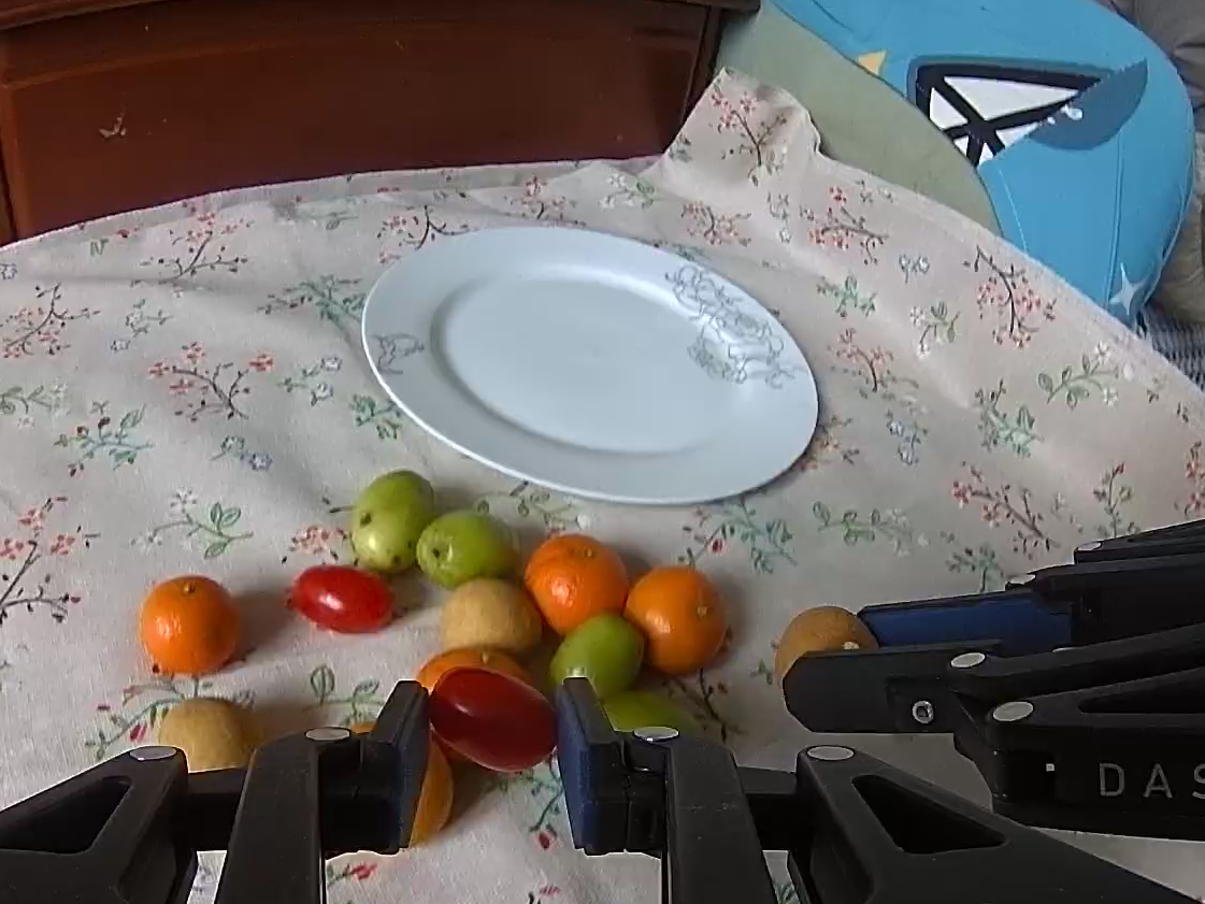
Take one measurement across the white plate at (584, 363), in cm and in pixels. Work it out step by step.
Physical size ~ 20.2 cm
Opposite edges: (369, 295), (811, 432)
Apparent size = sqrt((811 - 369)**2 + (432 - 295)**2) = 463 px
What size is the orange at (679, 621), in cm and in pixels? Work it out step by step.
Physical size ~ 3.2 cm
Opposite edges: (654, 570), (702, 666)
Apparent size = sqrt((702 - 654)**2 + (666 - 570)**2) = 107 px
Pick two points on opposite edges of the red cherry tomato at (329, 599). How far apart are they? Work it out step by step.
Physical size ~ 3.2 cm
Opposite edges: (288, 599), (391, 599)
Apparent size = 391 - 288 = 103 px
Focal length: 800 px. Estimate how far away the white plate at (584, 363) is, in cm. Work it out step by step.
Depth = focal length * physical size / apparent size = 800 * 20.2 / 463 = 34.9 cm
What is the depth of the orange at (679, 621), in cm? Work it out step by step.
Depth = focal length * physical size / apparent size = 800 * 3.2 / 107 = 23.9 cm
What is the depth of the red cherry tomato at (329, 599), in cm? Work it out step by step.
Depth = focal length * physical size / apparent size = 800 * 3.2 / 103 = 24.9 cm
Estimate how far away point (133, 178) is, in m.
0.373
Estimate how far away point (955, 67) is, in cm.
32.8
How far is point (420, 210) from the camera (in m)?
0.414
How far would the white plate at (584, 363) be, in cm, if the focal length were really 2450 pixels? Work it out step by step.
Depth = focal length * physical size / apparent size = 2450 * 20.2 / 463 = 106.9 cm
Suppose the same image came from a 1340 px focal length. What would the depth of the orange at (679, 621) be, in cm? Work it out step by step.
Depth = focal length * physical size / apparent size = 1340 * 3.2 / 107 = 40.1 cm
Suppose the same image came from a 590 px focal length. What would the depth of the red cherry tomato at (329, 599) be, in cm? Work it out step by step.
Depth = focal length * physical size / apparent size = 590 * 3.2 / 103 = 18.3 cm
